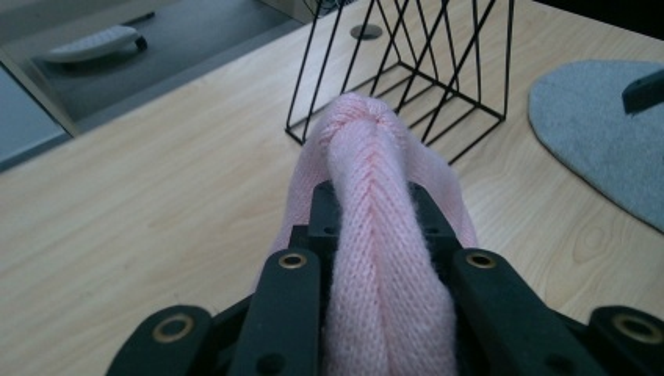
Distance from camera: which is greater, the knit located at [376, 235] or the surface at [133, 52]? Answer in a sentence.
Ranking the knit located at [376, 235] and the surface at [133, 52] by depth, the farther comes out as the surface at [133, 52].

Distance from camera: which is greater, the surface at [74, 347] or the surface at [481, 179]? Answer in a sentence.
Ranking the surface at [74, 347] and the surface at [481, 179] by depth, the farther comes out as the surface at [481, 179].

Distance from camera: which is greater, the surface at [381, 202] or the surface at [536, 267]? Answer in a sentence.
Ranking the surface at [381, 202] and the surface at [536, 267] by depth, the farther comes out as the surface at [536, 267].

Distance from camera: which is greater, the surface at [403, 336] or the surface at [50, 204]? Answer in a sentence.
Ranking the surface at [403, 336] and the surface at [50, 204] by depth, the farther comes out as the surface at [50, 204].

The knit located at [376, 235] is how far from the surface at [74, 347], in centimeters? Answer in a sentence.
The vector from the surface at [74, 347] to the knit located at [376, 235] has a length of 29.6 centimetres.

